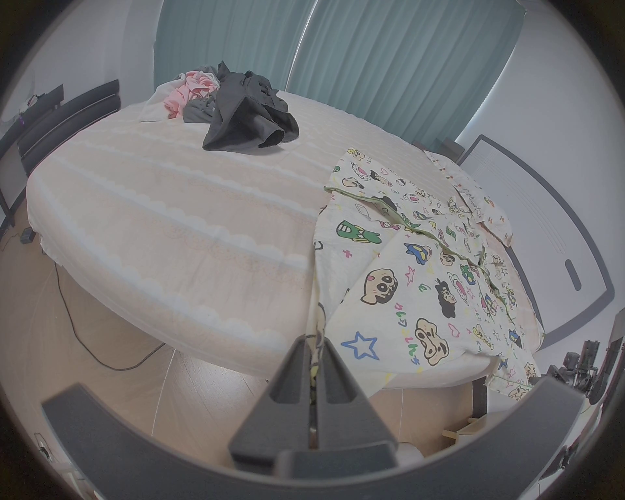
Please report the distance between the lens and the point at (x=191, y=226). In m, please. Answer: 0.151 meters
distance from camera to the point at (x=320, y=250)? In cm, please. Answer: 15.5 centimeters
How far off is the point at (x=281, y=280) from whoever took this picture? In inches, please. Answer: 6.0 inches
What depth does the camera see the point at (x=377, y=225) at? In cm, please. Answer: 21.2 centimeters
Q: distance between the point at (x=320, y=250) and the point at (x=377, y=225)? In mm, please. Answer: 103 millimeters
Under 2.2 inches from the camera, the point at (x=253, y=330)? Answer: No
